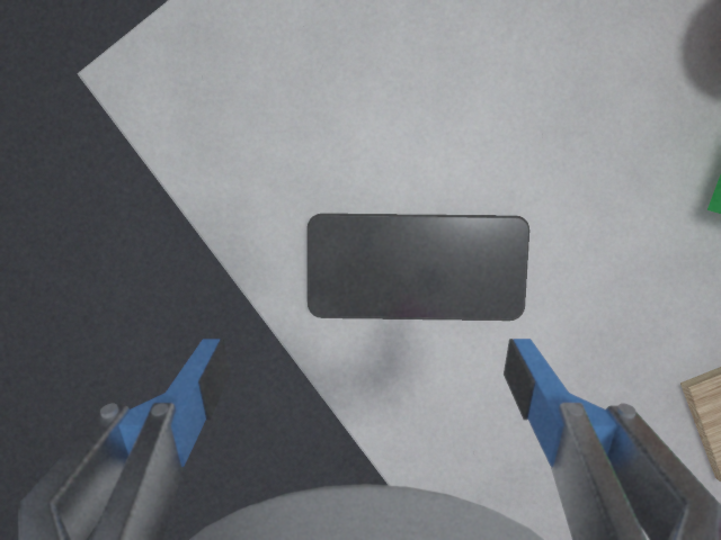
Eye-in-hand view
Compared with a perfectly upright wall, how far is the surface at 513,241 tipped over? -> roughly 90°
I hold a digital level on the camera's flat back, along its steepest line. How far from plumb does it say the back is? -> roughly 83°
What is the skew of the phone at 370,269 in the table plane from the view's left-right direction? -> roughly 1°
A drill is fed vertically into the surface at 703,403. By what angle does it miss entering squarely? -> roughly 0°
